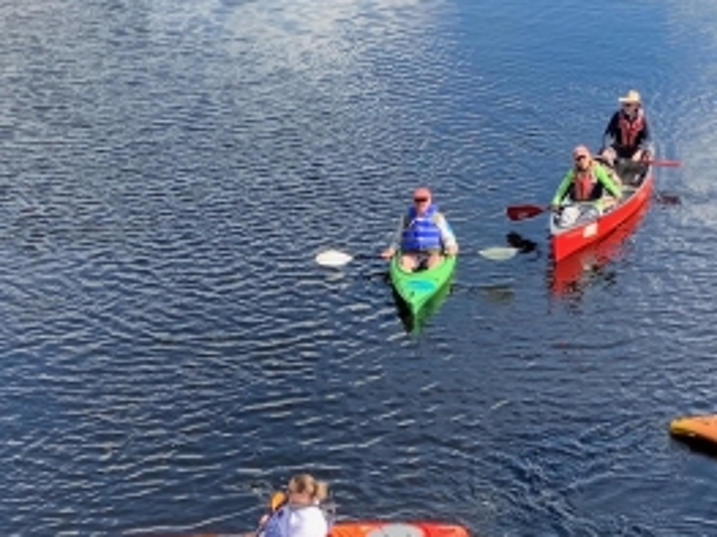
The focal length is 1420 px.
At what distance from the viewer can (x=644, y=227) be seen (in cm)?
3239

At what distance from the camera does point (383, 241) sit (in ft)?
103

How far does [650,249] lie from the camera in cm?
3135

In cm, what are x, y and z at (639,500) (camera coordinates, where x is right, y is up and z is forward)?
(450, -371, 2245)

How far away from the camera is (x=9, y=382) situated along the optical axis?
85.0ft

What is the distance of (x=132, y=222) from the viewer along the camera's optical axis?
106 feet

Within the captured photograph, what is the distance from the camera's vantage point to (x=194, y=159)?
118 feet

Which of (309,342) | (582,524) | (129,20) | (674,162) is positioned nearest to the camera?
(582,524)

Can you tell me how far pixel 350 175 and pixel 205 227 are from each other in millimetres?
4347

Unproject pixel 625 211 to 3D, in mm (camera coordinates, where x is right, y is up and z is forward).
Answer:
(6078, 1298, 32163)

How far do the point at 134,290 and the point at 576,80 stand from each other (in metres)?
16.6

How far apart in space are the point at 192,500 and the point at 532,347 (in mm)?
7906

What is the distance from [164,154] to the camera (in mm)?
36155

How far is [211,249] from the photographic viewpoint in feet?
102

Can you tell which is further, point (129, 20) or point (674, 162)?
point (129, 20)

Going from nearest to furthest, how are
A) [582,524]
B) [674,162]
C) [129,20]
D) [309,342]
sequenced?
[582,524]
[309,342]
[674,162]
[129,20]

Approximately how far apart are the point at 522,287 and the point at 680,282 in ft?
11.0

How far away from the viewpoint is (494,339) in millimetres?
27613

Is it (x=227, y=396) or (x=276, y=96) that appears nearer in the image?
(x=227, y=396)

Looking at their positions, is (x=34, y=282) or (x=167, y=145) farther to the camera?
(x=167, y=145)

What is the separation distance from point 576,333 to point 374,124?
11.7 m

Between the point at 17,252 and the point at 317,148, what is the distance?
8650 millimetres

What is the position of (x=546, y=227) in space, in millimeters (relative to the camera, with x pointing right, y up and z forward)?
(4256, 920, 32003)
